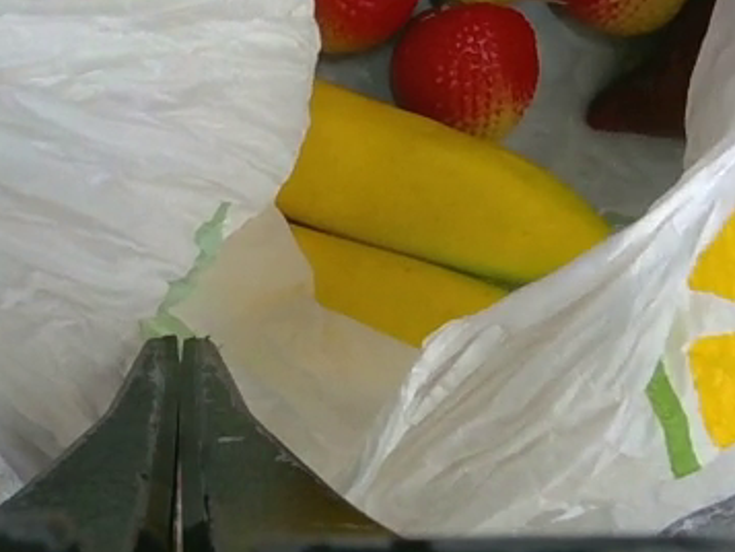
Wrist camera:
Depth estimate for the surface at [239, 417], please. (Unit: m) approximately 0.108 m
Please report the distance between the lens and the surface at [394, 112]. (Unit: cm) approximately 21.1 cm
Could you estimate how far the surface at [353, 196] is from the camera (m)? approximately 0.209 m
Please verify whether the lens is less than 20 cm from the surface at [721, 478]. yes
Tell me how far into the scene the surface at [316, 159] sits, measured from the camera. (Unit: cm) approximately 20.7 cm
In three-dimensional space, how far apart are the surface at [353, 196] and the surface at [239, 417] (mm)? approximately 108 mm
